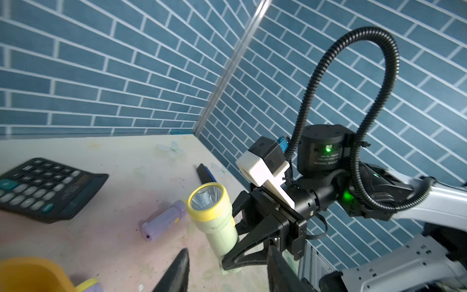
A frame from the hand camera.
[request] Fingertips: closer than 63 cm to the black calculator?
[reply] Yes.
